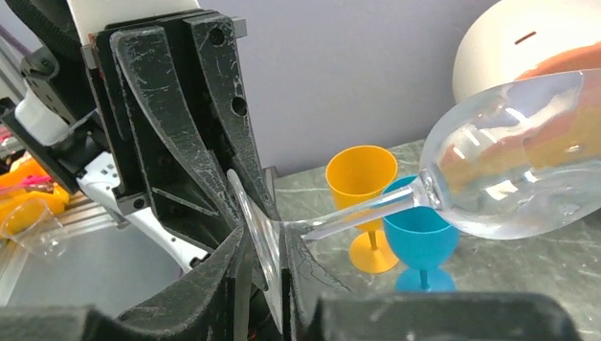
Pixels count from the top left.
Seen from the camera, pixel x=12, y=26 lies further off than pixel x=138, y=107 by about 36 centimeters.
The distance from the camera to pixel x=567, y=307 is 48 centimeters.
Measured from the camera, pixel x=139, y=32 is 17 centimeters away.
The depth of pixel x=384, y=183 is 51 centimeters.
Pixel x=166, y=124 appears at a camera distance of 18 centimeters.
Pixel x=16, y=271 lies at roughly 75 centimeters from the camera.
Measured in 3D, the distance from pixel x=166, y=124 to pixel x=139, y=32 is 4 centimeters.
